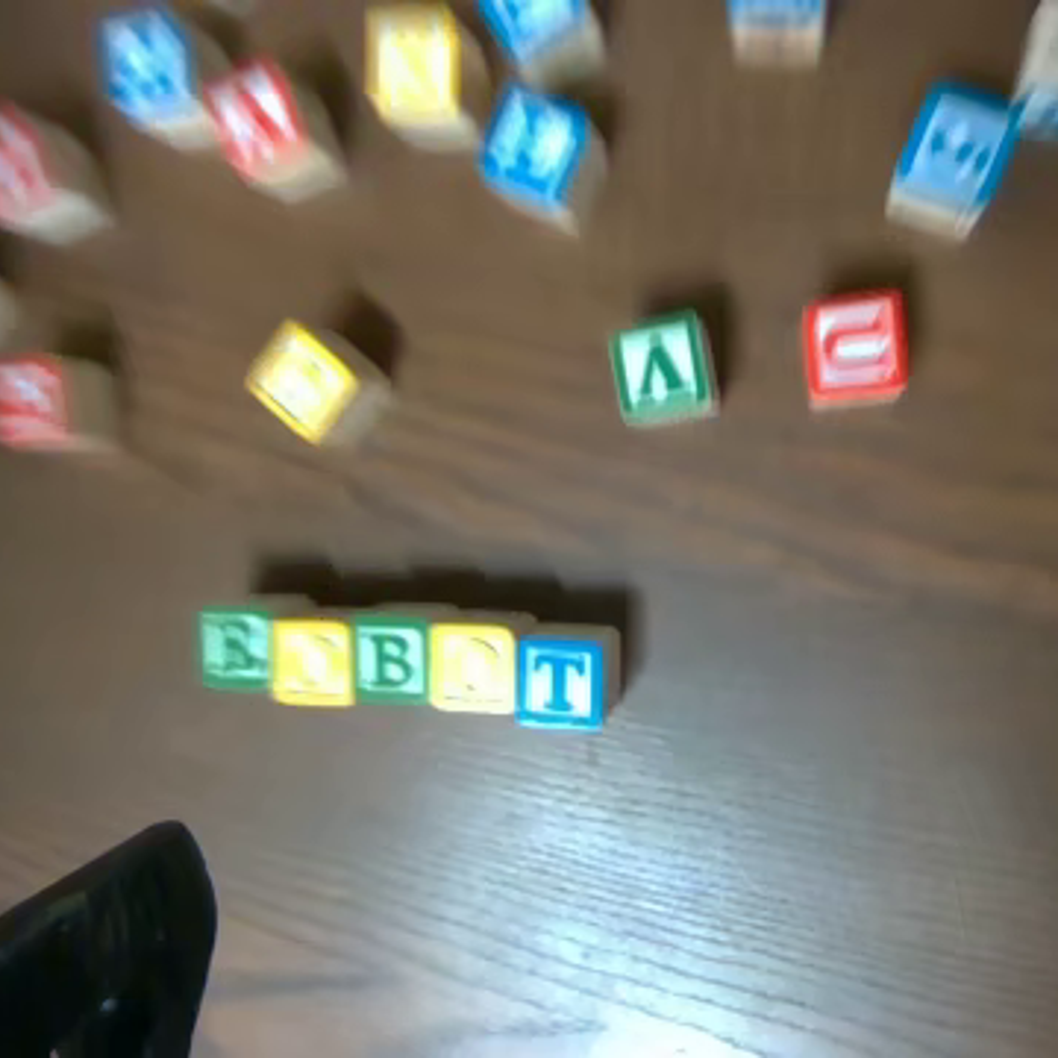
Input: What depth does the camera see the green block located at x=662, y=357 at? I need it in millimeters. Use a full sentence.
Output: From the lens, the green block located at x=662, y=357 is about 311 mm away.
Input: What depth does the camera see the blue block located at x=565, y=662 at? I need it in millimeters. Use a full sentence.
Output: From the lens, the blue block located at x=565, y=662 is about 323 mm away.
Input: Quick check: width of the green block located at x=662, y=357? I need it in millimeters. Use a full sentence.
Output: The width across the green block located at x=662, y=357 works out to 32 mm.
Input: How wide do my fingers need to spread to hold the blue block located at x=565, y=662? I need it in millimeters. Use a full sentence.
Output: Measured across, the blue block located at x=565, y=662 comes to 33 mm.
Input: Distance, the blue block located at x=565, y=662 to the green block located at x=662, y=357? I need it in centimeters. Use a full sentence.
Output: The blue block located at x=565, y=662 and the green block located at x=662, y=357 sit about 10.7 cm from each other.
